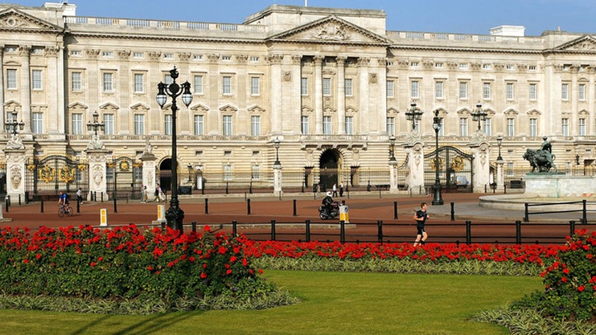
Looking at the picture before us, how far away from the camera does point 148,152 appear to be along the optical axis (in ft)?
215

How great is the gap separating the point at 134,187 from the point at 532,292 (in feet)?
178

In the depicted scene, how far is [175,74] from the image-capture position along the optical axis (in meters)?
33.9

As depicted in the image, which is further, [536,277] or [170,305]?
[536,277]

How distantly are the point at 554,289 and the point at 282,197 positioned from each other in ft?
179

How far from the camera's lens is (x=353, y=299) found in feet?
58.8

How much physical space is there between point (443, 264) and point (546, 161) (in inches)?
1190

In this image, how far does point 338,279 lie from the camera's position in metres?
21.4

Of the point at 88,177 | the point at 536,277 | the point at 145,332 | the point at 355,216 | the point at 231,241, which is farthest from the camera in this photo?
the point at 88,177

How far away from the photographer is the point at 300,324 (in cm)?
1538

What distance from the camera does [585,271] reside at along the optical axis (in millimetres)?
14603

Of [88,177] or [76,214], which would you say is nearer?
[76,214]

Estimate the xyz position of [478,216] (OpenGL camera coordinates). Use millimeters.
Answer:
(7643, -2073, -40232)

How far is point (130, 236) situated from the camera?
58.6 feet

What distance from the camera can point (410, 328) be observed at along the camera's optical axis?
14.8 metres

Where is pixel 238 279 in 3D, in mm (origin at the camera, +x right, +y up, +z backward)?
(-1094, -2072, -17649)

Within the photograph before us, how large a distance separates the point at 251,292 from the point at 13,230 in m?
6.01

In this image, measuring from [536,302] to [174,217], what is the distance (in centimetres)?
1516

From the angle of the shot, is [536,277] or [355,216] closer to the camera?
[536,277]

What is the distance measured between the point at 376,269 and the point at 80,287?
8077 millimetres

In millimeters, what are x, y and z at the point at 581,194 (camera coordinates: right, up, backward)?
(14744, -1385, -49474)

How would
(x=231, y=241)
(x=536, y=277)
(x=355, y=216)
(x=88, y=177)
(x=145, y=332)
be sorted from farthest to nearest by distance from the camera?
(x=88, y=177), (x=355, y=216), (x=536, y=277), (x=231, y=241), (x=145, y=332)

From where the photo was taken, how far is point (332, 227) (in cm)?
3644
